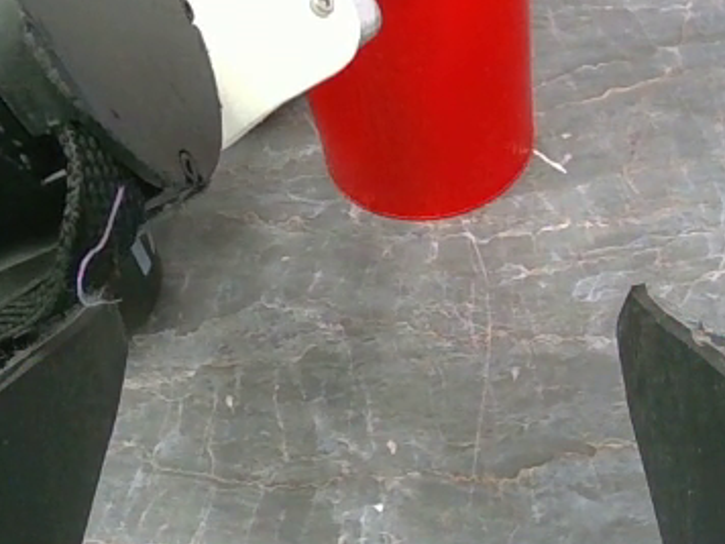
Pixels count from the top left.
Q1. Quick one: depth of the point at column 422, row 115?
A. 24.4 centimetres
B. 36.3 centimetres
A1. B.

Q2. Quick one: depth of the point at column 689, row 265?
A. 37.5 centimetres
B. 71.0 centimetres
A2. A.

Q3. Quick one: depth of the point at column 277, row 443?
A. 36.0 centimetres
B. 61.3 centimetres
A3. A.

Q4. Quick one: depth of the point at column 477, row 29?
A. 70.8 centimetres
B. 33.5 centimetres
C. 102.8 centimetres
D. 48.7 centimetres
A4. B.

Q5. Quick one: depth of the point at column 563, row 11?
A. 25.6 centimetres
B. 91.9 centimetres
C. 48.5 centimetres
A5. C.

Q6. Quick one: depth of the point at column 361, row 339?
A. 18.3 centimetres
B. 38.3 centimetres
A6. B.

